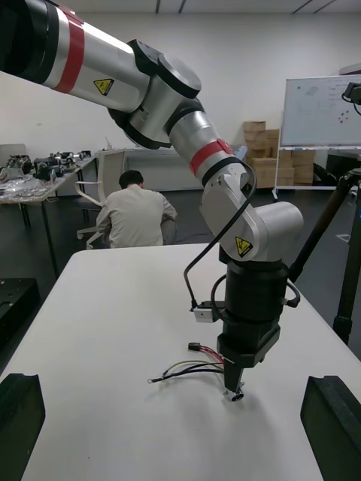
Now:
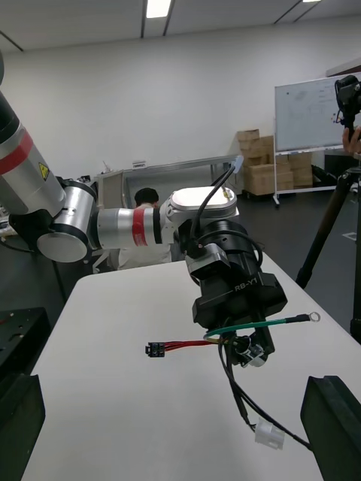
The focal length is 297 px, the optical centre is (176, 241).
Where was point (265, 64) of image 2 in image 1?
[280, 54]
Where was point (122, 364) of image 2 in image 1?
[112, 338]
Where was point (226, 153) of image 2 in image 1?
[230, 142]
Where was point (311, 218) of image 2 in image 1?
[307, 216]
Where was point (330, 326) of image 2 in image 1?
[315, 320]
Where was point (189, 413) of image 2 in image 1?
[174, 389]
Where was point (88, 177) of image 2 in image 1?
[89, 153]
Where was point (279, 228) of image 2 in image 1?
hidden
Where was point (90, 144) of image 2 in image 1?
[94, 119]
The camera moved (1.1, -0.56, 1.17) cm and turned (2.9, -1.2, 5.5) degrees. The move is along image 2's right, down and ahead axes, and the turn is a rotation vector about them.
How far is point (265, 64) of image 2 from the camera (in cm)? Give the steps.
Match in image 1: (280, 54)
Lens distortion: small
Corrected for the turn = (280, 54) rotated by (-2.9, 1.2, -5.5) degrees = (266, 64)
Shift in x = 266 - 265 = 1 px, too small to triangulate
Estimated depth ≈ 453.9 cm
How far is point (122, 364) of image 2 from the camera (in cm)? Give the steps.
Match in image 1: (112, 338)
Lens distortion: small
Corrected for the turn = (112, 338) rotated by (-2.9, 1.2, -5.5) degrees = (128, 360)
Shift in x = 128 - 122 = 6 px, too small to triangulate
Estimated depth ≈ 66.5 cm
